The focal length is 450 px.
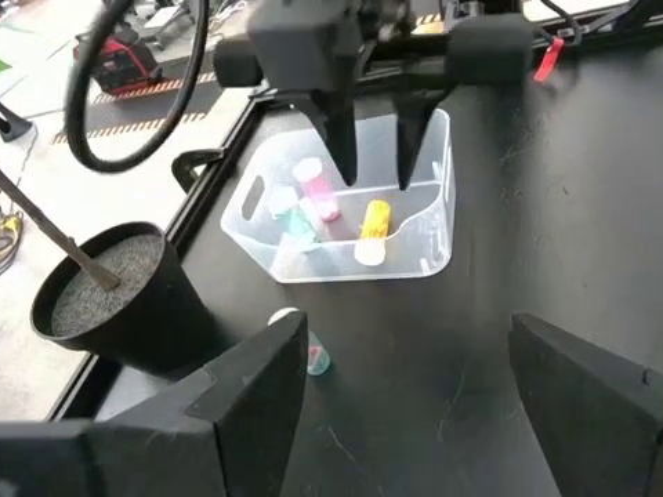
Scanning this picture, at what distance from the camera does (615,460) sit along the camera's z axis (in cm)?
6.4

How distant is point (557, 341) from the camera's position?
8.3 cm

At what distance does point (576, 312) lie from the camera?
30.7 cm

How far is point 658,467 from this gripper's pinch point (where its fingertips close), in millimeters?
59

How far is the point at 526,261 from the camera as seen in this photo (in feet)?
1.151

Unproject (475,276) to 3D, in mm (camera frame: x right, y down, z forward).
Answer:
(119, 23, 359)

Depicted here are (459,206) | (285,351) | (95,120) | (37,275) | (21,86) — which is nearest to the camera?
(285,351)

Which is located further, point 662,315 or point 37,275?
point 37,275

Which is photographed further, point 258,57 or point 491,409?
point 491,409

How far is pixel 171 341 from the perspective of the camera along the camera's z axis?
15.49 inches

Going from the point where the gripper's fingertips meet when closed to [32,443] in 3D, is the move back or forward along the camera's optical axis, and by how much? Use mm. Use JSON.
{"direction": "back", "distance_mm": 71}

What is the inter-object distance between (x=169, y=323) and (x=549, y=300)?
30.4cm

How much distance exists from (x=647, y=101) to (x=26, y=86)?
4.817 metres

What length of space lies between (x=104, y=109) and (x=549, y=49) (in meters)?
3.533

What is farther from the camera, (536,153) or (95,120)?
(95,120)

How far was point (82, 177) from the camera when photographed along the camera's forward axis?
109.62 inches

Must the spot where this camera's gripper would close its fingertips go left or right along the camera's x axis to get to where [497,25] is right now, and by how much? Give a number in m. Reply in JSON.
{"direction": "right", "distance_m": 0.061}

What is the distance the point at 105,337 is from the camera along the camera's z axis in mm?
351

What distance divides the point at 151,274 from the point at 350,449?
19.7 centimetres

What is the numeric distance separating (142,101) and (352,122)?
3342mm

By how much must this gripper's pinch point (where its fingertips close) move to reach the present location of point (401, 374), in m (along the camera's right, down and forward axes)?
(0.032, 0.074, 0.220)

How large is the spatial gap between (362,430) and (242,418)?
0.877ft

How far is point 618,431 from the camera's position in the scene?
0.063 m

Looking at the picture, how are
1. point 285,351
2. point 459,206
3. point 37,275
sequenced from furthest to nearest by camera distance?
point 37,275, point 459,206, point 285,351

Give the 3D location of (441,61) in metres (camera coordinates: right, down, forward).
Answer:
(0.060, -0.101, 0.239)

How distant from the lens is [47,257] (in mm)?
2328

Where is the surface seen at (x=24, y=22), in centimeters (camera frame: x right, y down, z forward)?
(-278.0, -205.1, 430.5)
